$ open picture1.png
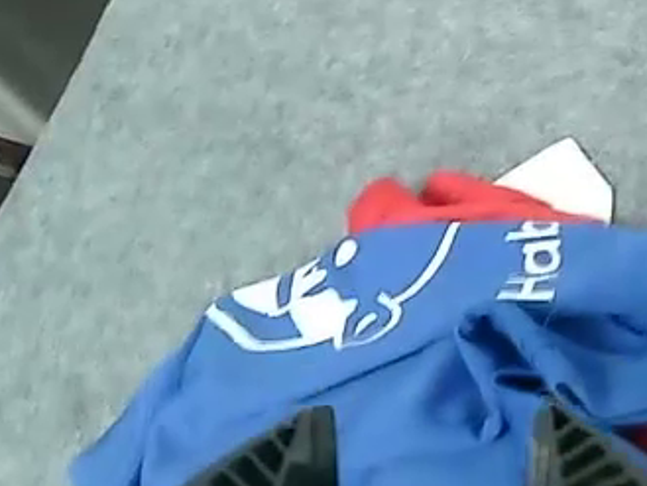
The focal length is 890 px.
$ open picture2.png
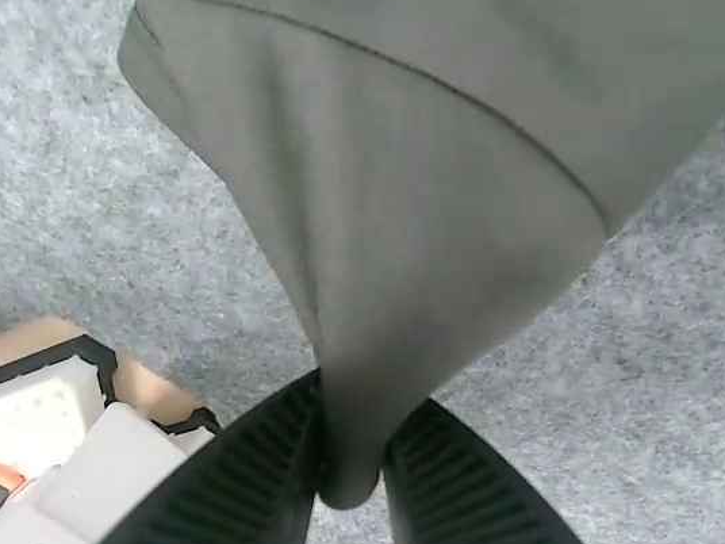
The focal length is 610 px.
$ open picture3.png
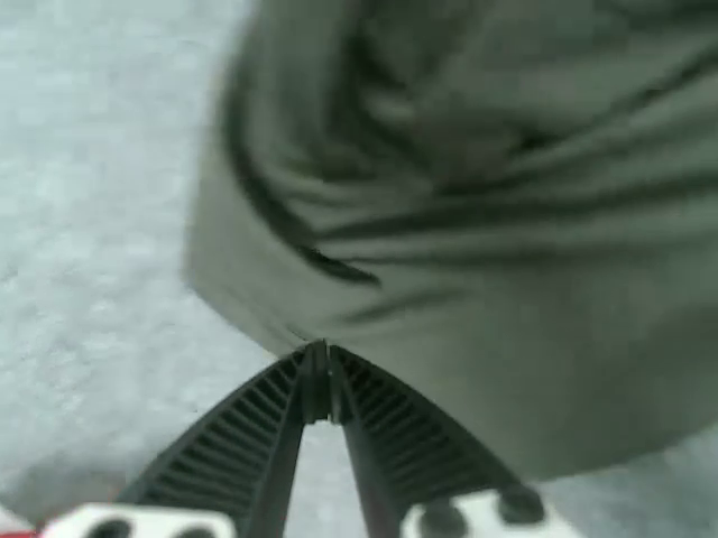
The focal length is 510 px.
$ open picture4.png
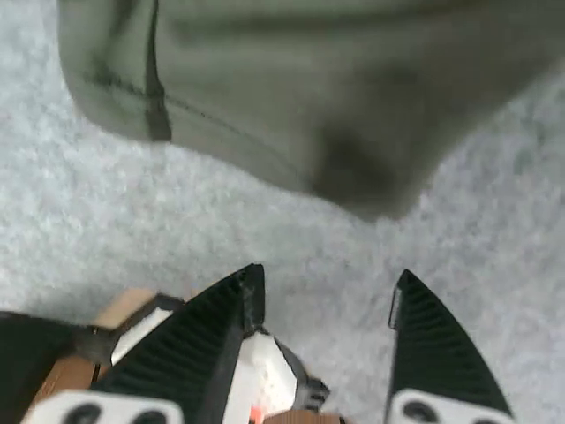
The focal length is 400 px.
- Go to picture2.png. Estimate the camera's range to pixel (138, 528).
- 8.4 cm
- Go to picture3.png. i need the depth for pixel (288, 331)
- 22.0 cm
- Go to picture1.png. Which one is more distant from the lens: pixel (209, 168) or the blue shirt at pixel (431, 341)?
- pixel (209, 168)
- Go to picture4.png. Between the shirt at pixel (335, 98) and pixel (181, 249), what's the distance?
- 10.2 cm
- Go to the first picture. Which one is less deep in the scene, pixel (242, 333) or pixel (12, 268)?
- pixel (242, 333)
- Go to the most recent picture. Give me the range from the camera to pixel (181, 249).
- 18.5 cm
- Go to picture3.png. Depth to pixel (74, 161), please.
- 22.5 cm
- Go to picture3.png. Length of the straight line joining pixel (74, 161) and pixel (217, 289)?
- 8.5 cm
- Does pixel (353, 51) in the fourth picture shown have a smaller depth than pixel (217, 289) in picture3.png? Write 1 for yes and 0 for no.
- 1
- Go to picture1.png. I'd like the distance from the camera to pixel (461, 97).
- 41.7 cm
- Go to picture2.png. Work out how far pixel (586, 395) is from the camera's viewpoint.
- 21.0 cm
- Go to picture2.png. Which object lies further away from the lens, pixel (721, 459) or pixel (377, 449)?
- pixel (721, 459)
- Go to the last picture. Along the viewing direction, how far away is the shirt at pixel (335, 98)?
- 12.9 cm
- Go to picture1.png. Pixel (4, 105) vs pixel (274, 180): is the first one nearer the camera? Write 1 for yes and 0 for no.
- 0
